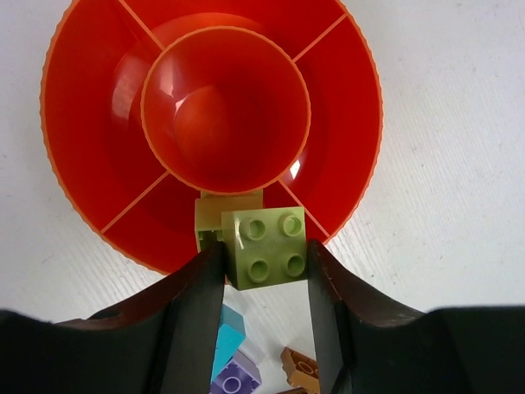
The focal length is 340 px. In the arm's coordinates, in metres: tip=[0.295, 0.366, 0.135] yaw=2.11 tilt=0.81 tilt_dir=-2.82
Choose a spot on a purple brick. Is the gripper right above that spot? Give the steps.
Purple brick: pixel (239, 378)
Spot straight below the gripper: (266, 247)
Error right in the image ~ -0.006 m
Error up in the image ~ -0.114 m
Image right, in the arm's axes = (cos(yaw), sin(yaw)) = (cos(2.11), sin(2.11)) = (-0.513, 0.858)
Image up, in the arm's axes = (-sin(yaw), cos(yaw)) = (-0.858, -0.513)
Move = error right * image right + error up * image up = -0.006 * (-0.513, 0.858) + (-0.114) * (-0.858, -0.513) = (0.101, 0.053) m
New position = tip + move = (0.295, 0.366) + (0.101, 0.053) = (0.396, 0.419) m
Length of the move = sqrt(0.101**2 + 0.053**2) = 0.114 m
Lined up (within 0.02 m)? 0.114 >= 0.02, so no
